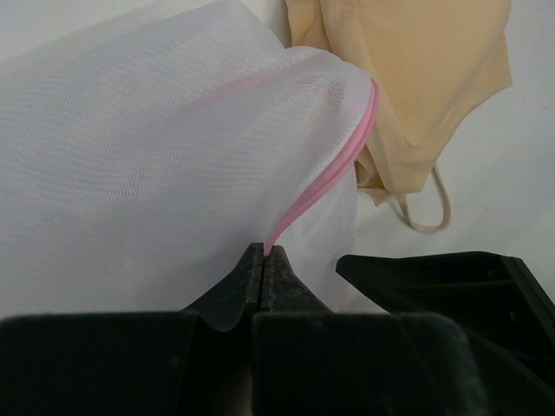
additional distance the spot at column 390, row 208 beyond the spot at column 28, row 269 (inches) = 3.9
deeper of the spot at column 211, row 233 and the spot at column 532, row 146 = spot at column 532, row 146
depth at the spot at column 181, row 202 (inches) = 6.5
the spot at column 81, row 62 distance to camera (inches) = 5.8
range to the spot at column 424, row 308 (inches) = 5.8
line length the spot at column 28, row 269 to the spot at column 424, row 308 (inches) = 7.0
